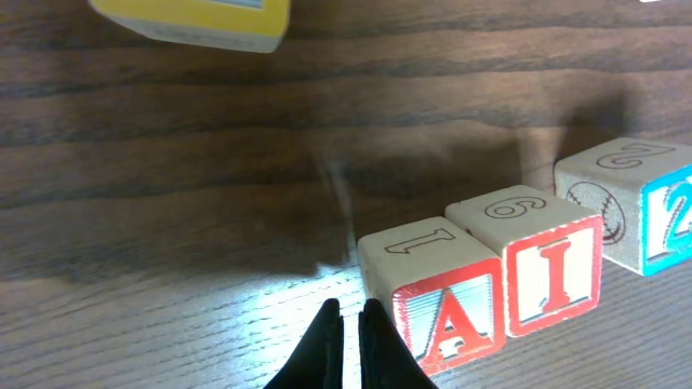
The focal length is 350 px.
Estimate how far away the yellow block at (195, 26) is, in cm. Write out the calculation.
Actual span ≈ 2.8 cm
Edge pixels: (125, 26), (287, 26)
Apparent span = 287 - 125 = 162 px
Depth = focal length × actual span / apparent span = 350 × 2.8 / 162 = 6.0 cm
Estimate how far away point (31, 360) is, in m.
0.094
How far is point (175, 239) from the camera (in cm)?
9.4
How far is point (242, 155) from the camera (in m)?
0.093
